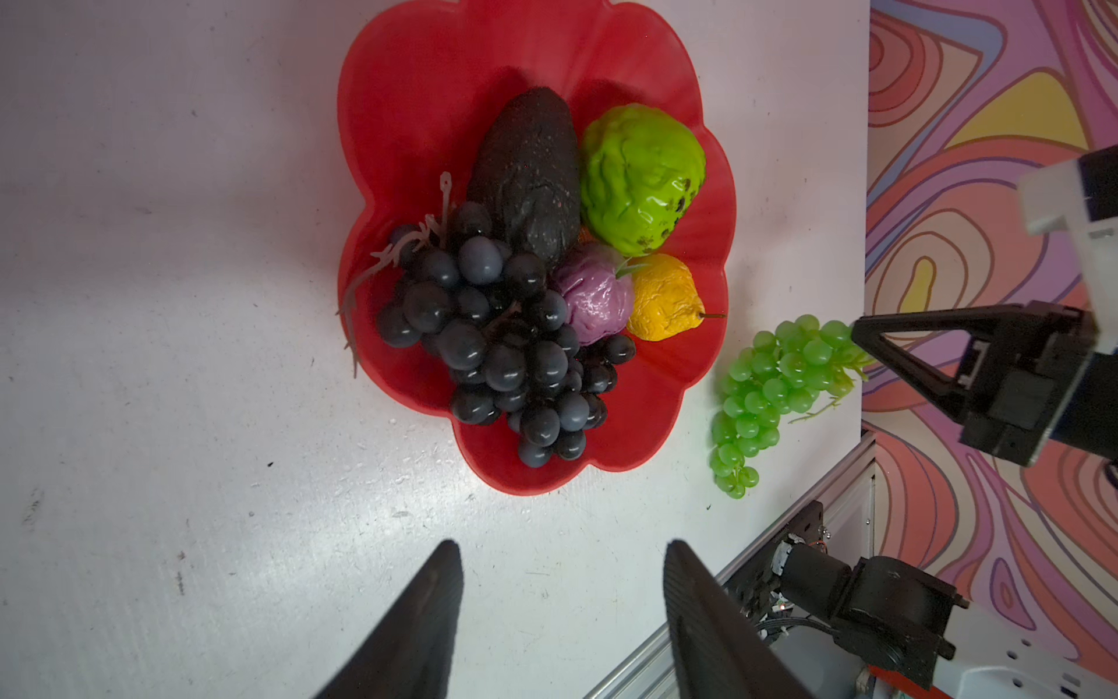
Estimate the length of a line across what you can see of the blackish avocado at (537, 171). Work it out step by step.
True span ≈ 5.2 cm
Endpoints: (481, 144), (580, 192)
Span in pixels = √((580 - 481)² + (192 - 144)²) = 110 px
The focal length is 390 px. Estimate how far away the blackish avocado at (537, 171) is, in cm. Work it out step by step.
Depth = focal length · true span / span in pixels = 390 · 5.2 / 110 = 18.4 cm
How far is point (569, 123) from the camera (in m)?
0.201
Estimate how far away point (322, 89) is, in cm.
17.6
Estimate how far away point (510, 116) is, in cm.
18.5
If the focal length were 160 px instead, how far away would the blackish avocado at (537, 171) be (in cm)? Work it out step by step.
Depth = focal length · true span / span in pixels = 160 · 5.2 / 110 = 7.6 cm
